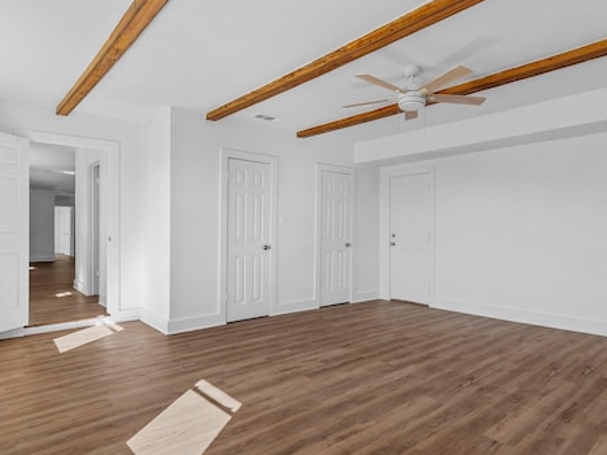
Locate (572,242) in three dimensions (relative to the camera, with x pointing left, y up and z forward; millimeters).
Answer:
(-3378, -186, 4652)

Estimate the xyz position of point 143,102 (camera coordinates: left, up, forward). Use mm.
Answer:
(1806, 1431, 4768)

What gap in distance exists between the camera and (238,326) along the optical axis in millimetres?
5171

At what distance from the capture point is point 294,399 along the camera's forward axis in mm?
2953

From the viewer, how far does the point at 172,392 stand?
3.17 metres

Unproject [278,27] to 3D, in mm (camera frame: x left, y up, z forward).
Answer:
(166, 1424, 2847)

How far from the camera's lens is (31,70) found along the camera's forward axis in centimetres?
393

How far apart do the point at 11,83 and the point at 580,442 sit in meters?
5.70

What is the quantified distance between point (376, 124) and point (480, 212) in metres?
1.99

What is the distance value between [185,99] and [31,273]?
8378 millimetres

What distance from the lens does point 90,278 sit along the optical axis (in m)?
7.30

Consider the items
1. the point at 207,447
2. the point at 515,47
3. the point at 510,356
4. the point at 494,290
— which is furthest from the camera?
the point at 494,290

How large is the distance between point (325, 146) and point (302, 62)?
2.94 metres

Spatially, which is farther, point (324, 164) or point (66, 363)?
point (324, 164)

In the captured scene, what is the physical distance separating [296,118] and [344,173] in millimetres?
1692

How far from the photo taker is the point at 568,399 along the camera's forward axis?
2.78 metres

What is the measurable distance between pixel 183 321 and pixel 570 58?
15.6ft

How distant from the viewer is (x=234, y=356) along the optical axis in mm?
3986

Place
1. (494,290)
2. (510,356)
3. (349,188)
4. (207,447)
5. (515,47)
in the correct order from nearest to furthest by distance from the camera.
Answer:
(207,447), (515,47), (510,356), (494,290), (349,188)

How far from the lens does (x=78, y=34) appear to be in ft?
10.4

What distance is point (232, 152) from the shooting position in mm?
5428

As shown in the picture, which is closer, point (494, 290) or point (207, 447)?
point (207, 447)
